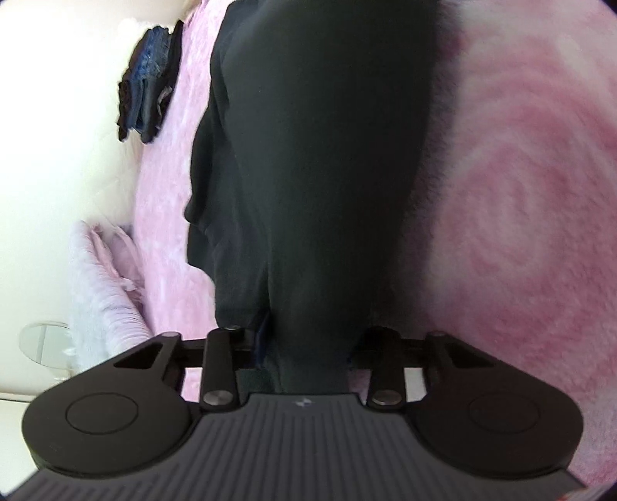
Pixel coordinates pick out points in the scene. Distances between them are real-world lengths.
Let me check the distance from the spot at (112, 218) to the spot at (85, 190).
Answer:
Approximately 18.7 cm.
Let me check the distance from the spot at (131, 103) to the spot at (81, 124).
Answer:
Approximately 51.6 cm.
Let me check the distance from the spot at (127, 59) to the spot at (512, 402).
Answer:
Approximately 135.1 cm.
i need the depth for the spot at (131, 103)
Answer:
I'd estimate 61.9 cm.
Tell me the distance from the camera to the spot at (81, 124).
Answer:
Around 82.9 cm.
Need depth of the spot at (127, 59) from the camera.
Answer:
It's 77.3 cm away.
